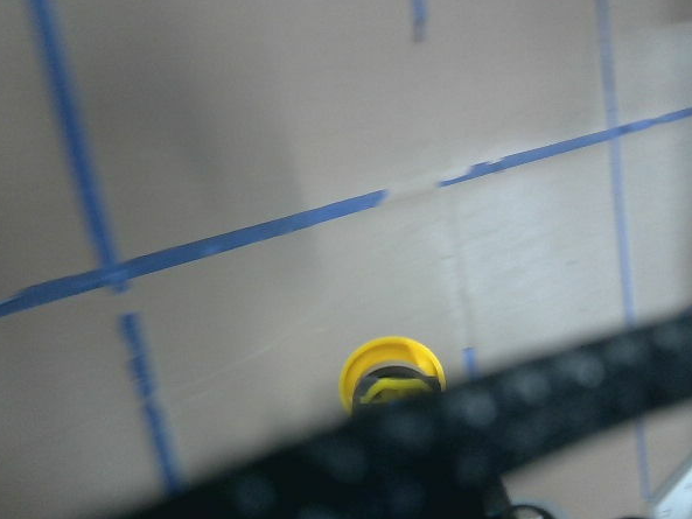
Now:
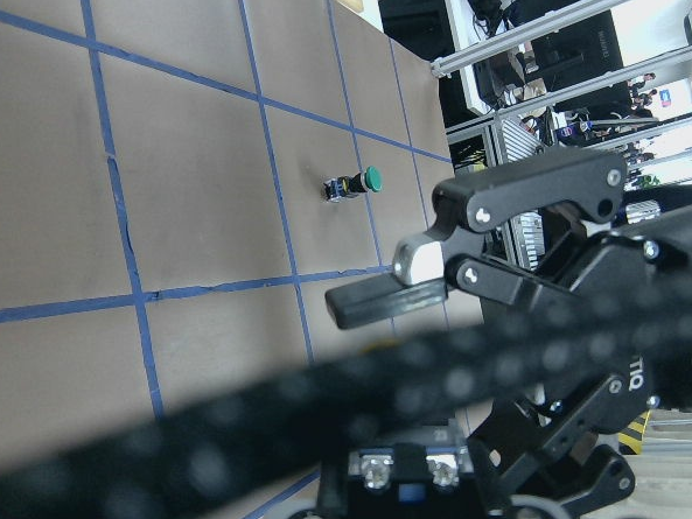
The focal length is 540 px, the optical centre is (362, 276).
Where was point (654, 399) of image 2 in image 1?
out of view
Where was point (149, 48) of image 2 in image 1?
out of view
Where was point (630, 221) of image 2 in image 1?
out of view
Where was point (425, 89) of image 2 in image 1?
out of view
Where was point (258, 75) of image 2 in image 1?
out of view
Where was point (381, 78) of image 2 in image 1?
out of view
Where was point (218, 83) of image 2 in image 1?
out of view
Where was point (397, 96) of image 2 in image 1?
out of view
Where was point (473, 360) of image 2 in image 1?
moved
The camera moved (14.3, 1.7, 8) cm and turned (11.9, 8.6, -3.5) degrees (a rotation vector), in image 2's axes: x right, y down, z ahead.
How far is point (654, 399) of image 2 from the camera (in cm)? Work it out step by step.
Same point in image 1: out of view, so can't triangulate
Depth ≈ 19.7 cm
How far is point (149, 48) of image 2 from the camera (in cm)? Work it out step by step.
Same point in image 1: out of view, so can't triangulate
Depth ≈ 55.8 cm
